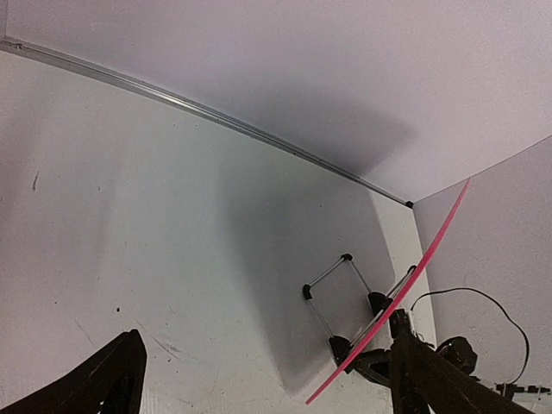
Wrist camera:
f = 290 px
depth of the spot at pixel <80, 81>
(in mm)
Depth: 349 mm.
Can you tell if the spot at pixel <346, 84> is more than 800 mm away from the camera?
Nope.
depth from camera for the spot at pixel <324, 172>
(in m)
About 0.632 m from the camera.
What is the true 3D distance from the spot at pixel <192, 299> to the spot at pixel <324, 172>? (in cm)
roughly 40.5 cm
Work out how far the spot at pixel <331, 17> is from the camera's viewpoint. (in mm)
Maybe 357 mm.
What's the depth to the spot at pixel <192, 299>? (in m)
Looks like 0.345 m.
